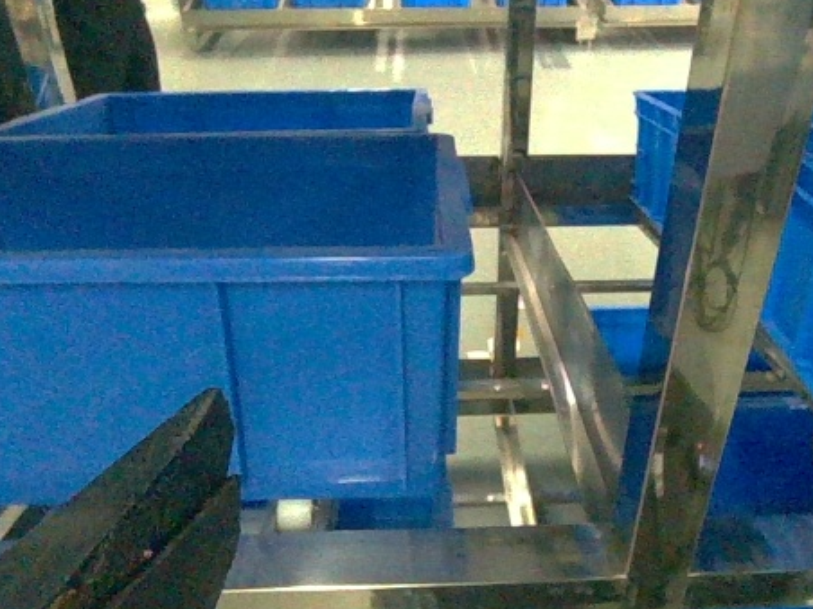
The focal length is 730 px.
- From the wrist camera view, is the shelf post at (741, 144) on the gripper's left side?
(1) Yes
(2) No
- 2
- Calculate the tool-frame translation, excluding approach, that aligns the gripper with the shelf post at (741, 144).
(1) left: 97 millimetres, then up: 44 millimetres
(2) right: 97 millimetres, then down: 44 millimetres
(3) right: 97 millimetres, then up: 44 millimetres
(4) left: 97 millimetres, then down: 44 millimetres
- 2
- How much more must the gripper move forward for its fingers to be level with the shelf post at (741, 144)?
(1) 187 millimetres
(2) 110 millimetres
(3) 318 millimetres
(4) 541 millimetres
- 1
